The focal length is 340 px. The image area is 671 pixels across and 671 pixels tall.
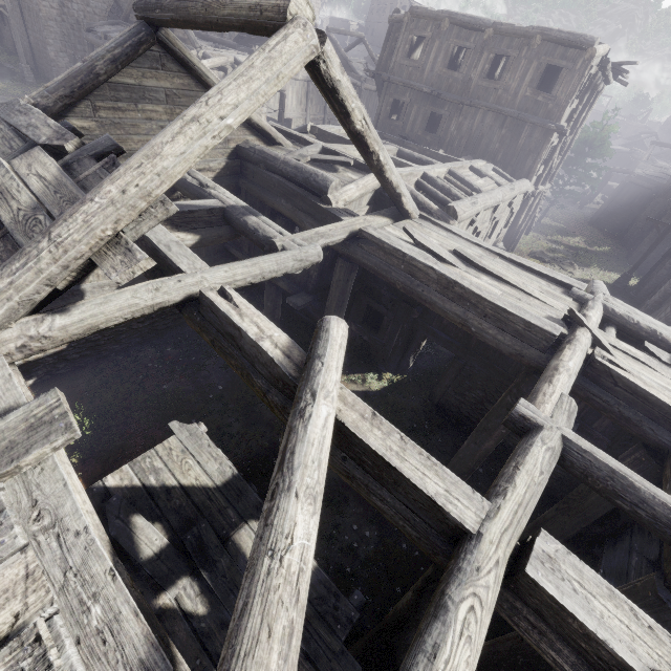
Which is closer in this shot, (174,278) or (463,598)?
(463,598)

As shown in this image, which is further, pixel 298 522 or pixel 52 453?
pixel 52 453

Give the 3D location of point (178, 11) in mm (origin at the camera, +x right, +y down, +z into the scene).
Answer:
(-2615, -5414, 5598)

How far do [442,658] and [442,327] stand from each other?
8.61 meters

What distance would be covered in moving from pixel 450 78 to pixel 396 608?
2108cm

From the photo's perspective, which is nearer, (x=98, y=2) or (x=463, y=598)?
(x=463, y=598)

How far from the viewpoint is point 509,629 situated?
23.6ft

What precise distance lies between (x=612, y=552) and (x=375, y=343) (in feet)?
24.9

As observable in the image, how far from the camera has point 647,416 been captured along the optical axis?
5148 millimetres

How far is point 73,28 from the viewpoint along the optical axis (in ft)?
86.0

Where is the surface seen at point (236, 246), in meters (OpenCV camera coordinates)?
(-3.15, -2.82, 10.66)

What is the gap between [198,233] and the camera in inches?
265

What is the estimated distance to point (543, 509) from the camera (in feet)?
30.5

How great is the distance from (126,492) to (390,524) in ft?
19.5

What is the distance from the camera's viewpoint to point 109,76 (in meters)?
6.46

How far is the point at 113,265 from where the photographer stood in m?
3.54

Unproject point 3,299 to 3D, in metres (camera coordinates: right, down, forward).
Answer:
(-3.18, -0.35, 3.21)

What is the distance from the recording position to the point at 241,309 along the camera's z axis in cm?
448

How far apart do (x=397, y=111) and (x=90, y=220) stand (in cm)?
2236

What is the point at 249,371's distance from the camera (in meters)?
4.35

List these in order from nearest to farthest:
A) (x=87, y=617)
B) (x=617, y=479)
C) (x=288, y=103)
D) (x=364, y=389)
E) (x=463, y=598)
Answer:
(x=87, y=617) < (x=463, y=598) < (x=617, y=479) < (x=364, y=389) < (x=288, y=103)

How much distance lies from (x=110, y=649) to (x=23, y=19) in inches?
1735

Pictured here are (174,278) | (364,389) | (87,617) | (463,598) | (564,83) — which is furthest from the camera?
(564,83)
